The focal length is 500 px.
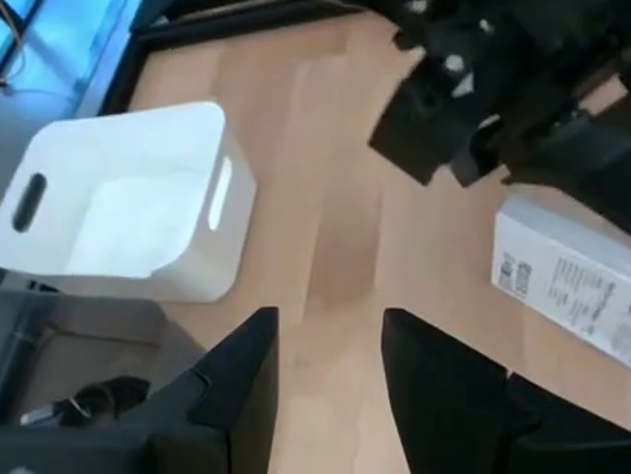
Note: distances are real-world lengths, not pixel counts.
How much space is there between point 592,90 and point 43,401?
16.33 inches

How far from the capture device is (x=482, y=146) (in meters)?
0.25

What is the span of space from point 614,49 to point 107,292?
324mm

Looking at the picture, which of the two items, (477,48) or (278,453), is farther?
(278,453)

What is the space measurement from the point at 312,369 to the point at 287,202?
0.451 ft

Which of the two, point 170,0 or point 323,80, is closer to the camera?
point 323,80

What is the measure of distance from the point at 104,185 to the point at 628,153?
416mm

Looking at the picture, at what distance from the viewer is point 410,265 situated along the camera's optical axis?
13.70 inches

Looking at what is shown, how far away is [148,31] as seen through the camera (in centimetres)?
55.0

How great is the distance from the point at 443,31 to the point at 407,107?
0.03 metres

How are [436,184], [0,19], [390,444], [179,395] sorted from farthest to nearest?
[0,19] > [436,184] > [390,444] > [179,395]

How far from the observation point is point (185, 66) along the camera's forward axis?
0.53m

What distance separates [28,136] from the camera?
1994 millimetres

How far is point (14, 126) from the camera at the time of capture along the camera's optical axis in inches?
81.22

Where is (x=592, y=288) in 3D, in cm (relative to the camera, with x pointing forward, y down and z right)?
(25.2, 2.5, 13.5)

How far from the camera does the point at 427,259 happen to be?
346 millimetres

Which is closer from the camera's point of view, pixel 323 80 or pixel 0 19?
pixel 323 80

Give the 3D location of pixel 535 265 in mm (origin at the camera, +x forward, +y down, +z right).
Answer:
(274, 15, 117)

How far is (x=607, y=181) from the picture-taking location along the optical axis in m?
0.23

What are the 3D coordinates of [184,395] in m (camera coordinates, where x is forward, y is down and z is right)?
(0.065, 0.021, -0.018)

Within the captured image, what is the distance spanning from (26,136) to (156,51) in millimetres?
1789

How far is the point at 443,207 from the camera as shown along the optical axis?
361 mm

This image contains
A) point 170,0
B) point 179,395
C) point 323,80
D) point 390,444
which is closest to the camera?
point 179,395
